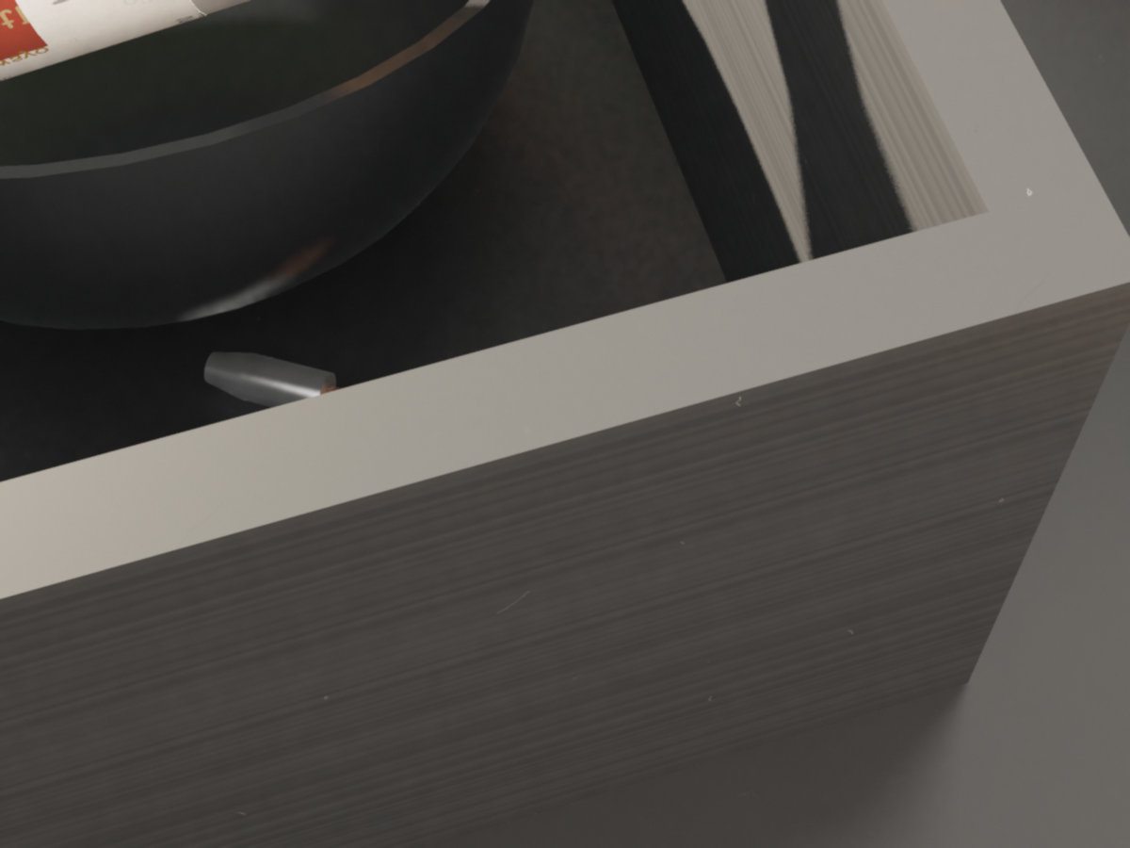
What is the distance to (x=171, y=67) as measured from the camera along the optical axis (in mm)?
353

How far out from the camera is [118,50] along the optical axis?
0.35 m

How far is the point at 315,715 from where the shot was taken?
22.4cm

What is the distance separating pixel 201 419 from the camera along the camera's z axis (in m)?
0.32

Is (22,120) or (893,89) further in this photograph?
(22,120)

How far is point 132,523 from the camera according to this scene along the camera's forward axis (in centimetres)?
17.9

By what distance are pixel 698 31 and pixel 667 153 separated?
0.155 ft

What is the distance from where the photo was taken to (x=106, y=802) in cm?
22.9

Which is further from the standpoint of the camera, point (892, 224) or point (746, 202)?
point (746, 202)

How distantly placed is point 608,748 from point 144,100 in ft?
0.53

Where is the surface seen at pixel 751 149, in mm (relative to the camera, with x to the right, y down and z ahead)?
(29, -43, 284)

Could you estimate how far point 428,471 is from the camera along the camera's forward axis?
18.0 cm

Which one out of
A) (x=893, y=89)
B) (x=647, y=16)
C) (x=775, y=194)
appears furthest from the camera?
(x=647, y=16)

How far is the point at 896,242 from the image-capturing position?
0.19 metres

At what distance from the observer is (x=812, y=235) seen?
26.4 centimetres

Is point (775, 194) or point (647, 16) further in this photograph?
point (647, 16)

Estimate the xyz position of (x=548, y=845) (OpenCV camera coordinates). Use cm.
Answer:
(-0.3, 6.6, 28.3)

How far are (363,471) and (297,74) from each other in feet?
0.61

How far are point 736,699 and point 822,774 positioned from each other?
3.0cm

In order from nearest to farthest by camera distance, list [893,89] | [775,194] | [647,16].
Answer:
1. [893,89]
2. [775,194]
3. [647,16]

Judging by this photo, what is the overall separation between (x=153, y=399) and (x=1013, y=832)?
0.534ft

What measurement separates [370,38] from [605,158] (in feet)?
0.16

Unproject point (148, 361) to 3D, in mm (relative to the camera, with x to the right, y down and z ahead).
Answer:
(-75, -11, 325)
